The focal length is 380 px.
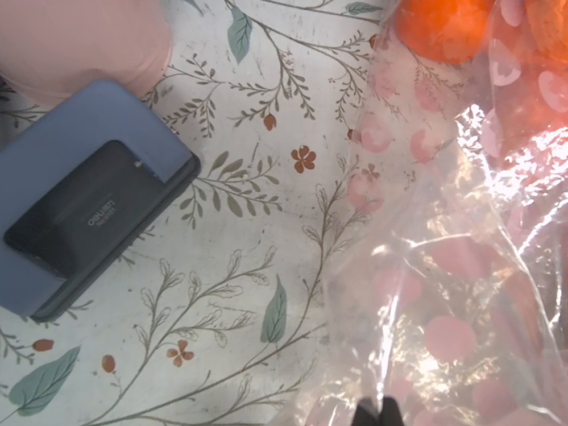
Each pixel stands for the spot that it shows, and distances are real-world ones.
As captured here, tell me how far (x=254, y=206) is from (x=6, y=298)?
4.54 inches

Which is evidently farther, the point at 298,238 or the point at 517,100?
the point at 298,238

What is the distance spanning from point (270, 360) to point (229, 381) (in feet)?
0.075

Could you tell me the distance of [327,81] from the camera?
0.865ft

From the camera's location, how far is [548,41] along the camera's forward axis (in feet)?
0.593

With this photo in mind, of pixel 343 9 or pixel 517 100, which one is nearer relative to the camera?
pixel 517 100

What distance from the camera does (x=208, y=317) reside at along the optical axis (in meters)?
0.229

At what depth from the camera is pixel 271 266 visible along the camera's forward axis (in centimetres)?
23.6

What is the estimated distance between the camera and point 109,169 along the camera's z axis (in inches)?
8.67

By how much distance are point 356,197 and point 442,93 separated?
105 millimetres

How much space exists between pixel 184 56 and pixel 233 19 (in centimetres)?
4.2

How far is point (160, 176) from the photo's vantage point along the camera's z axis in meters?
0.220

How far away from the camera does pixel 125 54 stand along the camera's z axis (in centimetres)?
21.8

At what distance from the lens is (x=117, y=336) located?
0.226m

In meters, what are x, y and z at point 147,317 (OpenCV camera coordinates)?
(-0.068, 0.051, 0.228)

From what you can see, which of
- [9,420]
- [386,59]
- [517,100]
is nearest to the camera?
[517,100]

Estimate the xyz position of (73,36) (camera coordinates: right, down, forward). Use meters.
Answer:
(-0.089, -0.073, 0.193)

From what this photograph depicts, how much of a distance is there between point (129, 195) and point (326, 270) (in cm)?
11.3

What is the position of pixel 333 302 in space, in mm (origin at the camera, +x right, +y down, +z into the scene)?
(30, 49, 225)

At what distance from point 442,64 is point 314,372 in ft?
0.733

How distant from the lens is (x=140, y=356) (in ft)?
0.734

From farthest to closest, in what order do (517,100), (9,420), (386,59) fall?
(386,59), (9,420), (517,100)

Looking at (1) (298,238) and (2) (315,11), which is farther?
(2) (315,11)
